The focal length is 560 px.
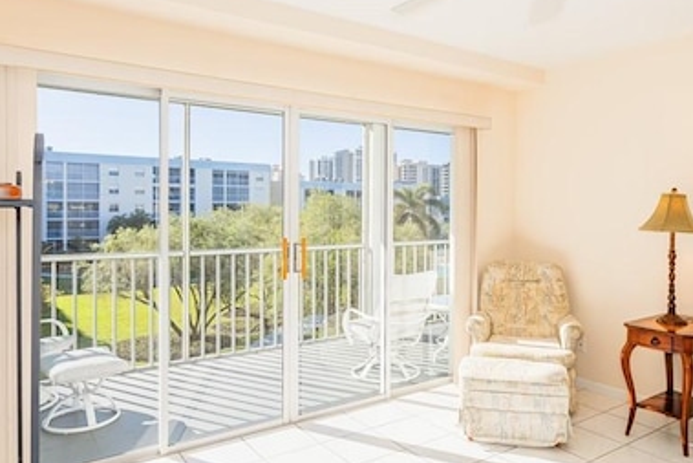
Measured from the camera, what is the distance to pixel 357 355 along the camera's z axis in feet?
14.2

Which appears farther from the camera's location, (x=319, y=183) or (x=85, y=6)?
(x=319, y=183)

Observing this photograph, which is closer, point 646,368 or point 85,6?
point 85,6

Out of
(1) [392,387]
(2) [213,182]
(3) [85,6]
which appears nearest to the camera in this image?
(3) [85,6]

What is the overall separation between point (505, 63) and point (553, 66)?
43 centimetres

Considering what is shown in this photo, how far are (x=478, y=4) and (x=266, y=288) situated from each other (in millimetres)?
2145

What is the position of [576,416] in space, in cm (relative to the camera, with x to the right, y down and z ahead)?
(152, 121, 363)

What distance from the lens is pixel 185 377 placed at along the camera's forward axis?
3767 millimetres

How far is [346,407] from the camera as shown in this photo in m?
3.90

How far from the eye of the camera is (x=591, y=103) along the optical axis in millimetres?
4003

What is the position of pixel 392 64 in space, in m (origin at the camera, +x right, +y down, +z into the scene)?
(0.32, -1.14, 3.82)

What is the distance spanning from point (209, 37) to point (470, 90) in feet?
6.79

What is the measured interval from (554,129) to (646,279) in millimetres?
1331

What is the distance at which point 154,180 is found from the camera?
125 inches

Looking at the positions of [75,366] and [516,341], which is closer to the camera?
[75,366]

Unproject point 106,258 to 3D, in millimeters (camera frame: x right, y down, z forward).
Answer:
(-1344, 151, 3317)

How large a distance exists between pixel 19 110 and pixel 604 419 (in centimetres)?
373

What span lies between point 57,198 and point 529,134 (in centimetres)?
338

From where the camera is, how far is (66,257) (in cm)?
320

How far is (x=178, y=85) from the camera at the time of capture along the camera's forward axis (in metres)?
3.11

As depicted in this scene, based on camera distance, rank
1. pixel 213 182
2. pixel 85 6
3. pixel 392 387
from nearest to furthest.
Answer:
pixel 85 6
pixel 213 182
pixel 392 387

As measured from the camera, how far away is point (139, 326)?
3640 millimetres

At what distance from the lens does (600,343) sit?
4.04m
